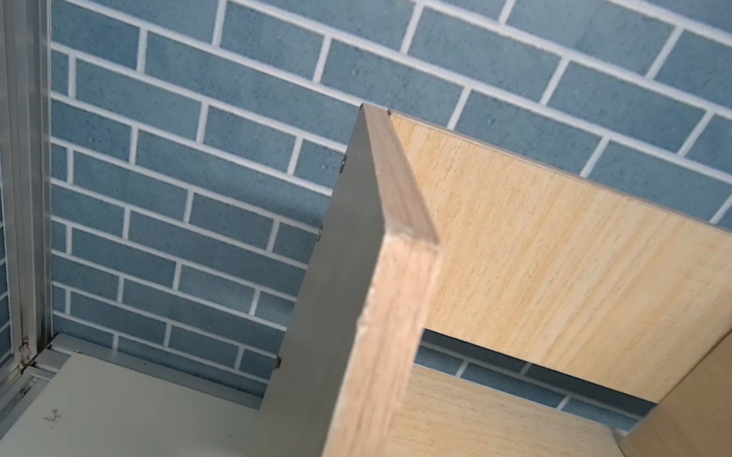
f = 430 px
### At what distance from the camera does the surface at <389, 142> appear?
121 mm

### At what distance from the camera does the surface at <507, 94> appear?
398 mm

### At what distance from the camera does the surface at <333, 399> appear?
72 mm

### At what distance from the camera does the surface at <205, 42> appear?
370 mm

